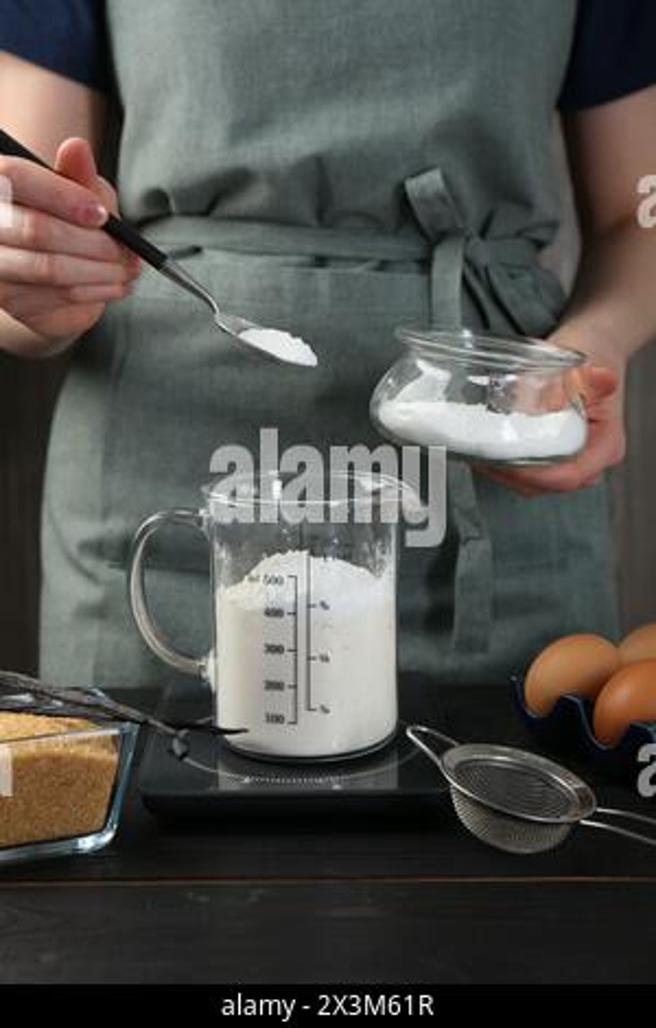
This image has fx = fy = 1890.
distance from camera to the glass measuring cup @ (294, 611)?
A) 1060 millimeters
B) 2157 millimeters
A) 1060 millimeters
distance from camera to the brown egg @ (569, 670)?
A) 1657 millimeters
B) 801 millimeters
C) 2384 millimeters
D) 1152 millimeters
D) 1152 millimeters
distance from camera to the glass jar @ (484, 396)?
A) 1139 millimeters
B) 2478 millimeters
A) 1139 millimeters
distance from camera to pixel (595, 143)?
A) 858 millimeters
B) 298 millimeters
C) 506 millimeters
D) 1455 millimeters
D) 1455 millimeters
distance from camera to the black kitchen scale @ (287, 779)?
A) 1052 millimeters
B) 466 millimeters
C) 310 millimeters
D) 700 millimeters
A) 1052 millimeters
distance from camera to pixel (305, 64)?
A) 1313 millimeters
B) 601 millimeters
A) 1313 millimeters
